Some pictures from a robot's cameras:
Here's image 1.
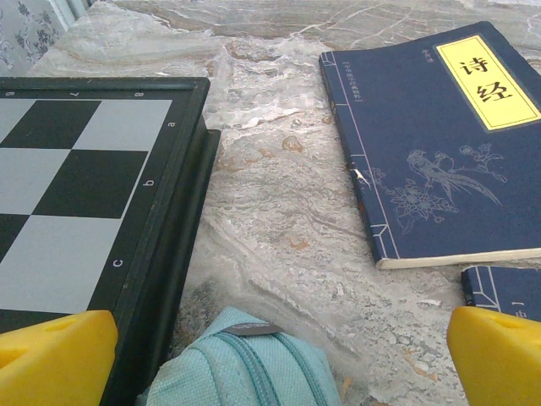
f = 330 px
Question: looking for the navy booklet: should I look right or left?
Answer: right

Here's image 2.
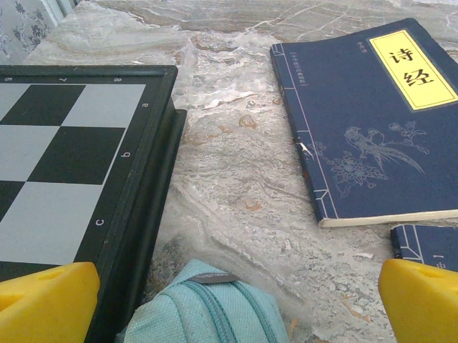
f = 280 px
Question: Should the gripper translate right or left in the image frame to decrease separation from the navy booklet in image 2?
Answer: right

